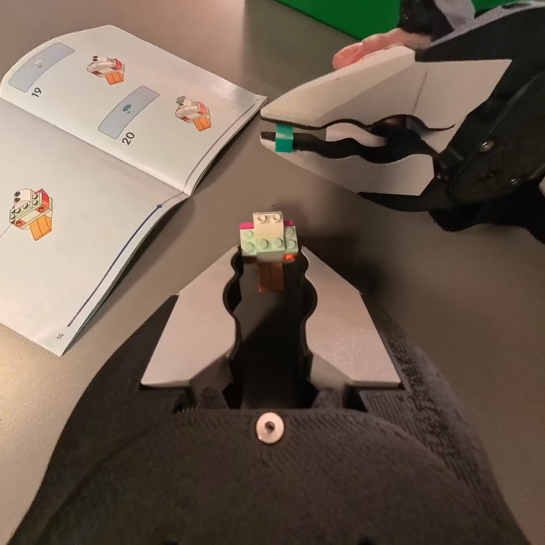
Camera-to-open instruction booklet at [88, 165] range? A rough figure will do.
16 cm.
Does the small lego model at [269, 239] appear closer to the camera than the green bin at [339, 12] in this picture?
Yes.
How much more depth does the spot at [286, 64] have than the spot at [14, 373]? A rough figure will do.
11 cm.
Which is nearer to us in this shot, the grey table at [383, 280] or the spot at [383, 178]?
The spot at [383, 178].
